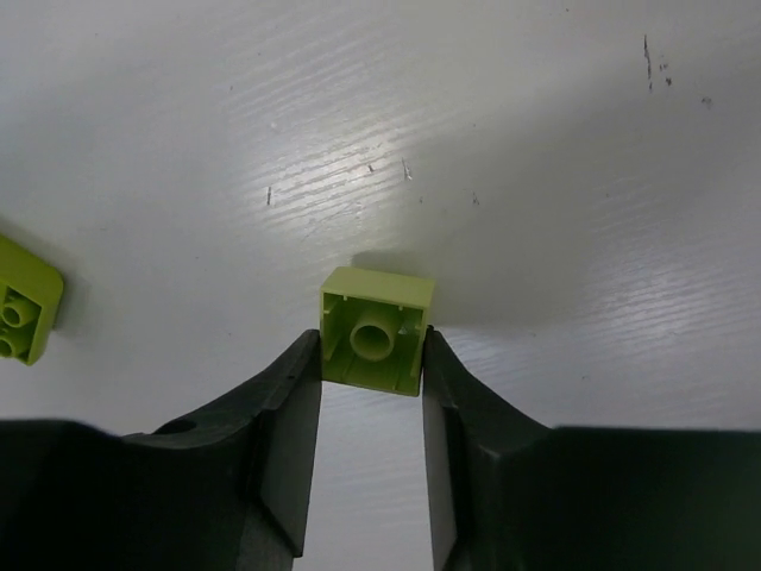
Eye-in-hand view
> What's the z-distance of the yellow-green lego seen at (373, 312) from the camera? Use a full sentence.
Relative to the camera, the yellow-green lego seen at (373, 312) sits at a depth of 13.8 cm.
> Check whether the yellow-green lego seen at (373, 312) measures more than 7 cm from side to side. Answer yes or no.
no
